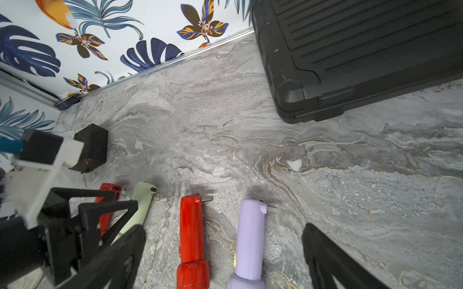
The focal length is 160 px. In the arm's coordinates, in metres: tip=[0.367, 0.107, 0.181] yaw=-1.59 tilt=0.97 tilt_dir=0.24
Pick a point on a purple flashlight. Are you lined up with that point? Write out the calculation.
Purple flashlight: pixel (245, 279)
Where the gripper would land, going straight down: (263, 230)
Gap right in the picture ≈ -0.025 m
Gap up in the picture ≈ -0.050 m
Picture right, in the arm's axes = (cos(yaw), sin(yaw)) = (cos(-1.59), sin(-1.59)) = (-0.019, -1.000)
Picture up, in the arm's axes = (-sin(yaw), cos(yaw)) = (1.000, -0.019)
Move = gap right · picture right + gap up · picture up = -0.025 · (-0.019, -1.000) + (-0.050) · (1.000, -0.019) = (-0.050, 0.026) m
Target = tip + move = (0.367, 0.107) + (-0.050, 0.026) = (0.317, 0.133) m
Distance to move = √((-0.050)² + 0.026²) = 0.056 m
Lined up (within 0.02 m)? 0.056 ≥ 0.02, so no
